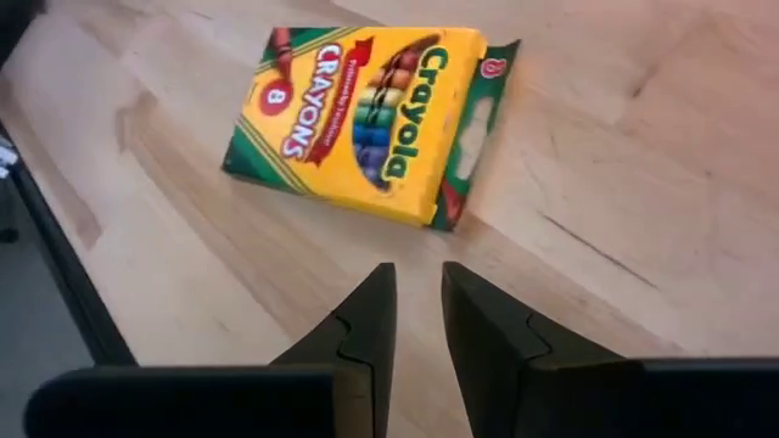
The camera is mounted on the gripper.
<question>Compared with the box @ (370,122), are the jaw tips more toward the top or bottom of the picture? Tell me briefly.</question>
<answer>The jaw tips are nearer the bottom of the picture than the box @ (370,122).</answer>
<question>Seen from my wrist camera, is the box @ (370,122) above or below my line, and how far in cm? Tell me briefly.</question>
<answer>Approximately 3.7 centimetres up.</answer>
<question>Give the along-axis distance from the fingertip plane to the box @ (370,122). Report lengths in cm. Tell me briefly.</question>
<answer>The box @ (370,122) is 5.4 centimetres ahead.</answer>
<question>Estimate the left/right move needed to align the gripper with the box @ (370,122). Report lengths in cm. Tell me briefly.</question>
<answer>My estimate is 1.7 centimetres left.</answer>
